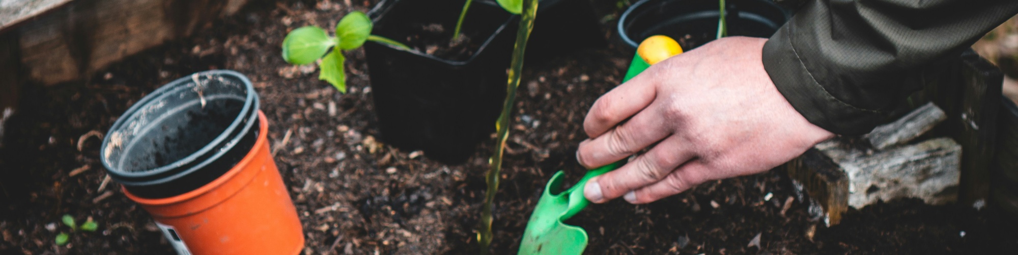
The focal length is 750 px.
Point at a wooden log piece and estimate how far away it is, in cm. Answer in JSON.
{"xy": [899, 171], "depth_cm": 56.7}
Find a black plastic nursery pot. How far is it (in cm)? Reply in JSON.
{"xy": [182, 133], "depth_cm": 54.7}
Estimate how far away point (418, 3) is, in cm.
65.8
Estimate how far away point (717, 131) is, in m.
0.405
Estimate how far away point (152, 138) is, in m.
0.530
